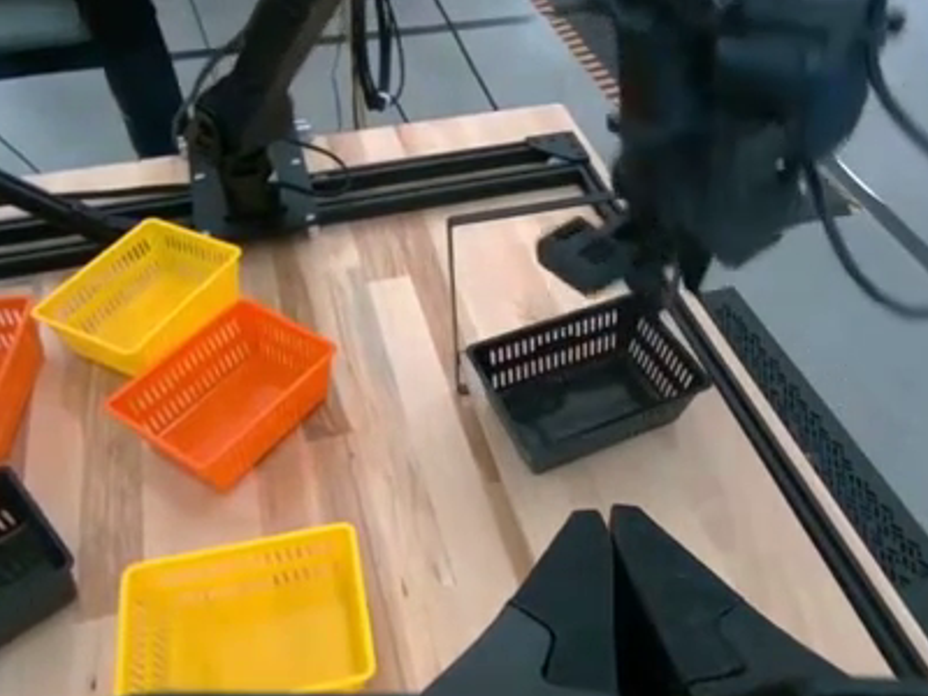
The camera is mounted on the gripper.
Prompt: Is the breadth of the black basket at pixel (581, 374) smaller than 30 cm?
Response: Yes

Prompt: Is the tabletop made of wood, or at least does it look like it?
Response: Yes, it looks like wood.

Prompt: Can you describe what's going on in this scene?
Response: Several plastic baskets in yellow, orange and black are spread over a light wooden tabletop. Dark robotic equipment and cables rise around the table's black metal frame, and the tips of a black gripper poke in from the bottom. A grey floor is visible beyond the table.

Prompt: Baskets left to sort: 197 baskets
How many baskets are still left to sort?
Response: There are 197 baskets left to sort.

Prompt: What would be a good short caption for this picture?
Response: Colourful baskets on a robot's workbench

